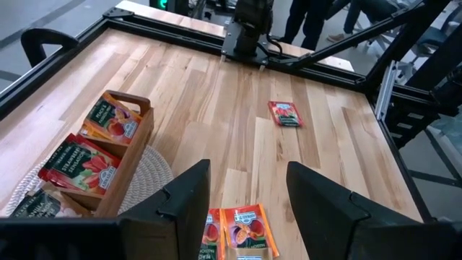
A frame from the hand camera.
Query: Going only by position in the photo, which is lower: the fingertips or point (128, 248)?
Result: point (128, 248)
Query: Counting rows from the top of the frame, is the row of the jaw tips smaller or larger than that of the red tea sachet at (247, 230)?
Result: smaller
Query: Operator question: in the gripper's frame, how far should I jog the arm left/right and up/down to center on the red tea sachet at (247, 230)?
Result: right by 1.1 centimeters, then down by 18.5 centimeters
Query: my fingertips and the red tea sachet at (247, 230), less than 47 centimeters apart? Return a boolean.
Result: true
